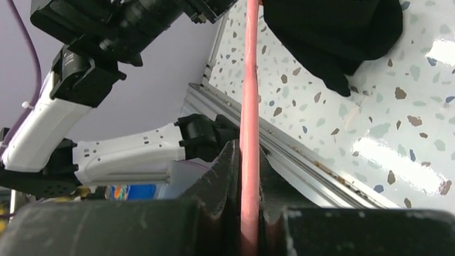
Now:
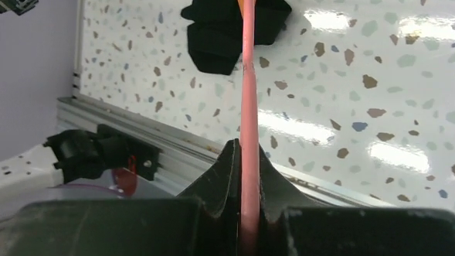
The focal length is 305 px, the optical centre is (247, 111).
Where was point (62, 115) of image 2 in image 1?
[189, 99]
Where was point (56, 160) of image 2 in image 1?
[181, 138]
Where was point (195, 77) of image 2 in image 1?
[320, 92]
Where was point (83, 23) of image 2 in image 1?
[225, 22]
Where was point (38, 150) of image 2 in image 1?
[170, 127]
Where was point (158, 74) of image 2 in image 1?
[284, 82]
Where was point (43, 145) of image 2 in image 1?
[174, 123]
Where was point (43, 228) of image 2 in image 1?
on the gripper
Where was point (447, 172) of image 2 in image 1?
out of view
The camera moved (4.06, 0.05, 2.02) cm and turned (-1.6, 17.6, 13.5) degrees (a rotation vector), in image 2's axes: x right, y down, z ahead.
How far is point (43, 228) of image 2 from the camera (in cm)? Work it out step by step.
Same point in image 1: it moves with the camera, so can't triangulate
Depth ≈ 3.2 cm
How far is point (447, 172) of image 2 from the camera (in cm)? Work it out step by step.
Same point in image 1: out of view, so can't triangulate
Depth ≈ 33.7 cm
